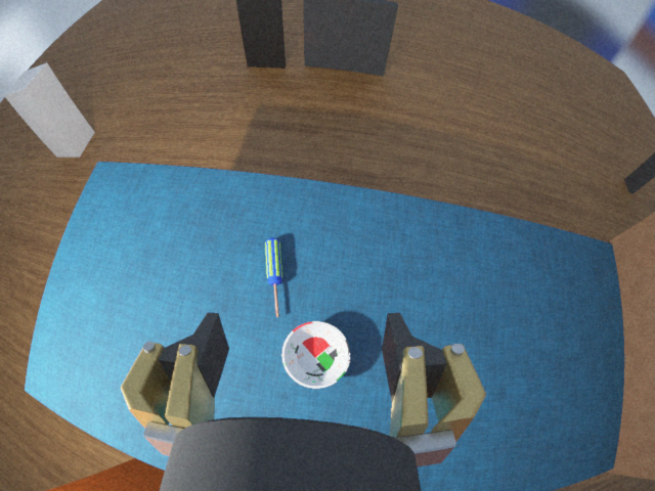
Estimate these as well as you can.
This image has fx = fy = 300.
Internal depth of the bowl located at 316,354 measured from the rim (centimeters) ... 2.9
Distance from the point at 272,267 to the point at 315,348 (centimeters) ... 13.0
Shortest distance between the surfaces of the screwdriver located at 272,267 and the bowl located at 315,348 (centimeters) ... 3.6
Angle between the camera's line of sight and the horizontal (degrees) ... 68
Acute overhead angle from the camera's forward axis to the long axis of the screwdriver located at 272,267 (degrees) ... 12
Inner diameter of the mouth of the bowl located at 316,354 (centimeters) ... 8.3
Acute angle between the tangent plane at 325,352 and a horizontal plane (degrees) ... 0
